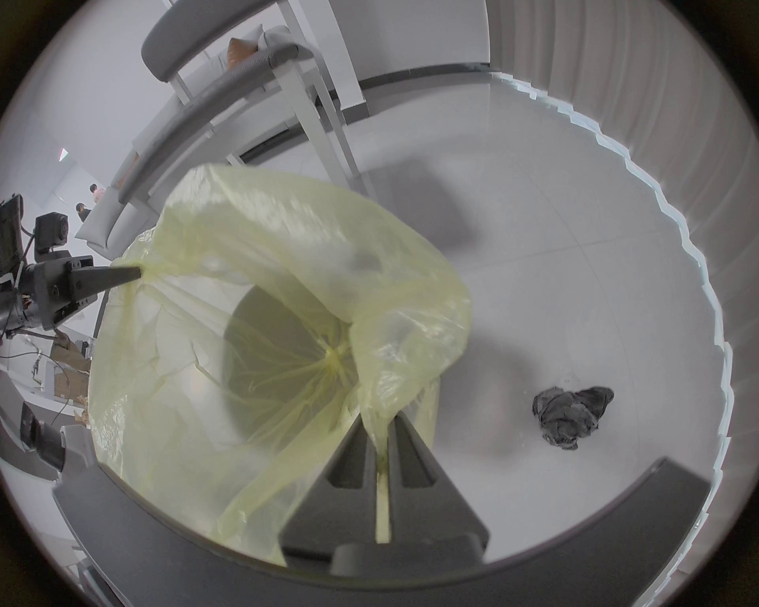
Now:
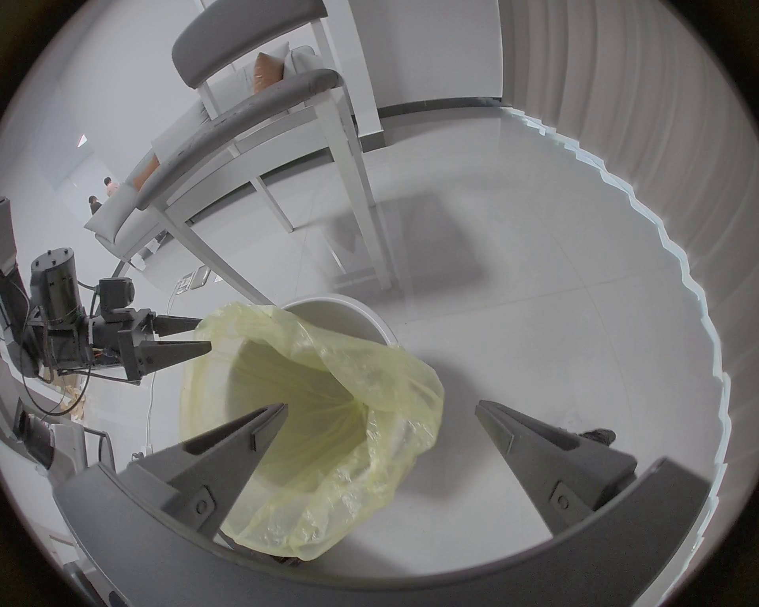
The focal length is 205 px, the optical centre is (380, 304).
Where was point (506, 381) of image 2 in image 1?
[498, 341]
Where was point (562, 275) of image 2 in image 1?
[554, 235]
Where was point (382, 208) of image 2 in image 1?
[369, 177]
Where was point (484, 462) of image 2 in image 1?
[479, 424]
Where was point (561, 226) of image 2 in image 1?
[552, 186]
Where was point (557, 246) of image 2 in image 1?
[549, 205]
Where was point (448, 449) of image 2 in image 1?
[441, 411]
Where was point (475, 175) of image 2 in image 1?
[462, 139]
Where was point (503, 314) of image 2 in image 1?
[493, 275]
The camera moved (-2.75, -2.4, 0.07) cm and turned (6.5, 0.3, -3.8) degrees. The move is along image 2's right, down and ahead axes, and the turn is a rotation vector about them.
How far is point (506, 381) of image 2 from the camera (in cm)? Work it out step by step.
In image 1: (498, 341)
Lens distortion: too large to triangulate
Depth by eye: about 35.5 cm
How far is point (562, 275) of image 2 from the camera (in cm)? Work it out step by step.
In image 1: (554, 235)
Lens distortion: too large to triangulate
Depth by eye: about 42.6 cm
